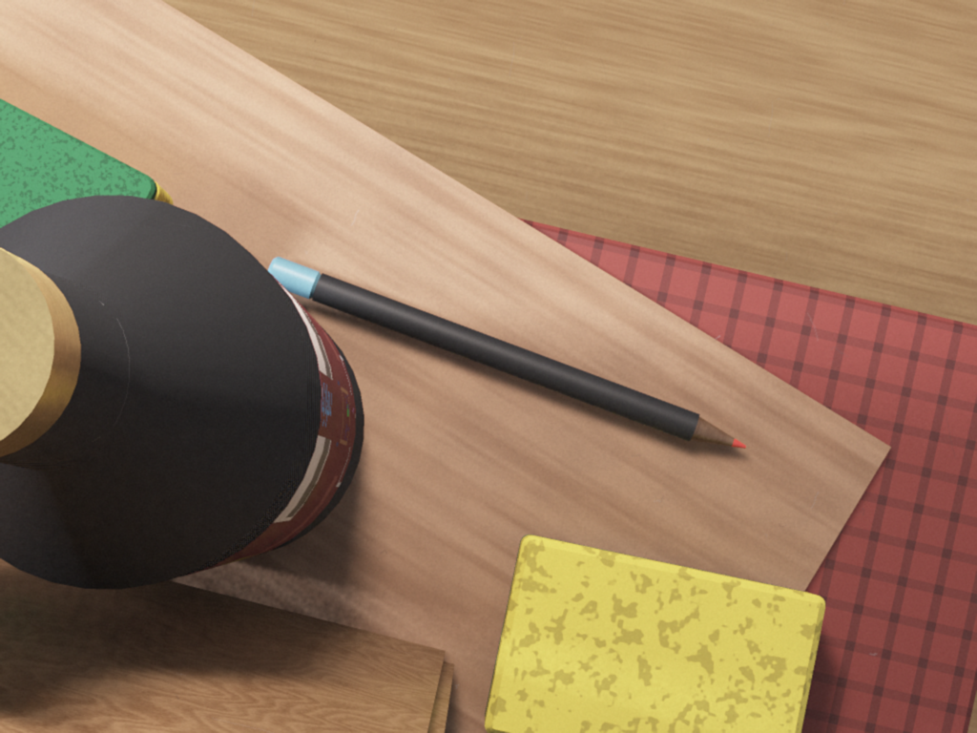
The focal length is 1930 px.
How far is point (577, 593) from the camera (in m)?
0.53
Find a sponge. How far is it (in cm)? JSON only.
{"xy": [648, 647], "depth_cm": 52.6}
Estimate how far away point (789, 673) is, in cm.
52.5
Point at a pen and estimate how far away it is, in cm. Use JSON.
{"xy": [497, 354], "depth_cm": 54.9}
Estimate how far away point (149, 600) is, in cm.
47.9
